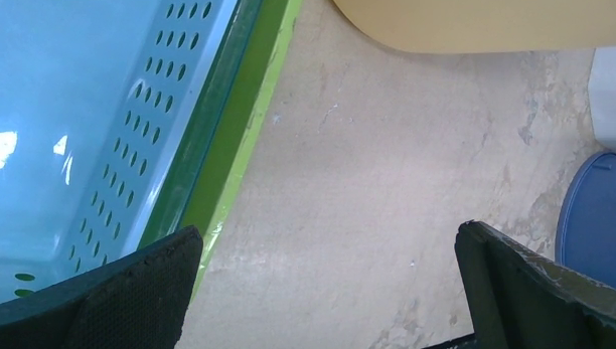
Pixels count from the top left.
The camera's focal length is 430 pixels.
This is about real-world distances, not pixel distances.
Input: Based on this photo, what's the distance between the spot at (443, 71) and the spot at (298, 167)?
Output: Roughly 186 mm in a straight line.
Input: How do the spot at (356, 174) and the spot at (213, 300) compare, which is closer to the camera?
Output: It looks like the spot at (213, 300) is nearer.
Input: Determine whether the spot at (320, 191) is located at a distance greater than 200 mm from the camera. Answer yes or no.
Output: yes
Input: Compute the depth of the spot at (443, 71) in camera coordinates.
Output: Looks like 418 mm.
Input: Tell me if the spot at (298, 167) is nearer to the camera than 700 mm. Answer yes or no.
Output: yes
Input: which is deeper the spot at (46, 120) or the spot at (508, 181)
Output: It's the spot at (508, 181).
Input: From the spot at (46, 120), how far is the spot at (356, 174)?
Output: Around 230 mm.
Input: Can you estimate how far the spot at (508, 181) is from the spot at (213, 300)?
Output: ~367 mm
